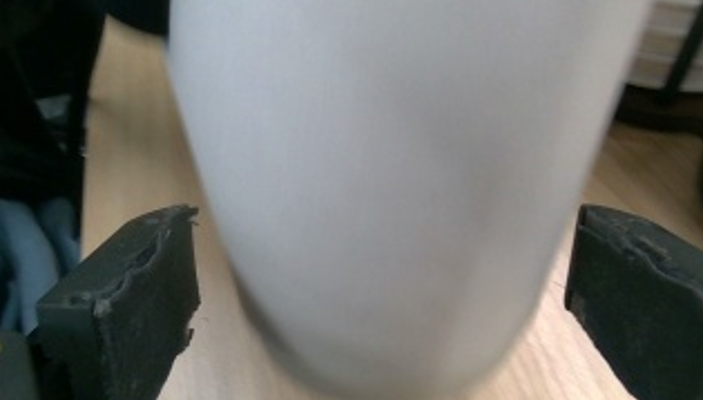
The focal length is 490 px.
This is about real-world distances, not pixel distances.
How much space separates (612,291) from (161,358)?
0.08 m

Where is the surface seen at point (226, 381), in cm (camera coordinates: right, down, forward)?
(-5.1, 7.4, 19.7)

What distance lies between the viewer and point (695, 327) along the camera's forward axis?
2.57 inches

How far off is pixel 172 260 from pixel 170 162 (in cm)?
21.4

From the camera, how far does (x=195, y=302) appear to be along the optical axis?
93 mm

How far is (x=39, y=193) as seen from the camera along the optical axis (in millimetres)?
299

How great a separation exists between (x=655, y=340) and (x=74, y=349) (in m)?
0.08

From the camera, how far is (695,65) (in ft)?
0.64

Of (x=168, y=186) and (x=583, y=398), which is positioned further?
(x=168, y=186)

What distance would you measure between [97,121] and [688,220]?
33.3cm

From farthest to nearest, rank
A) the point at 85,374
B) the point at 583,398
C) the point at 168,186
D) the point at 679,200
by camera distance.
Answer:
the point at 168,186 → the point at 679,200 → the point at 583,398 → the point at 85,374

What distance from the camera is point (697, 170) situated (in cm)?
20.3

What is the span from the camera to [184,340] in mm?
87

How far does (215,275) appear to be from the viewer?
0.23 metres

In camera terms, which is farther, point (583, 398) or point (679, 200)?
point (679, 200)

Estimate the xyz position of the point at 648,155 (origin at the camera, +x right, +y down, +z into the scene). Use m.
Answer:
(0.129, -0.019, 0.212)

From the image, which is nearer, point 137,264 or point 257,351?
point 137,264

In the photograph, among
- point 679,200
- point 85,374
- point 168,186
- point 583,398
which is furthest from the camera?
point 168,186

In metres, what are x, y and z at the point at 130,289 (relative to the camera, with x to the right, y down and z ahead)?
(-0.031, 0.013, 0.068)

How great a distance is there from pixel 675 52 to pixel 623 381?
0.17 metres

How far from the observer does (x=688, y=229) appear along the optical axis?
19.0 cm

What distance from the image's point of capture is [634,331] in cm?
7.7
